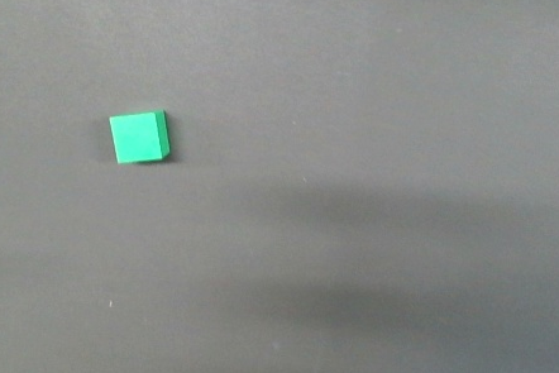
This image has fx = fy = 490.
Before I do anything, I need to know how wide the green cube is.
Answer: Something like 4.2 cm.
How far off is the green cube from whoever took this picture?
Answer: Around 37.3 cm.
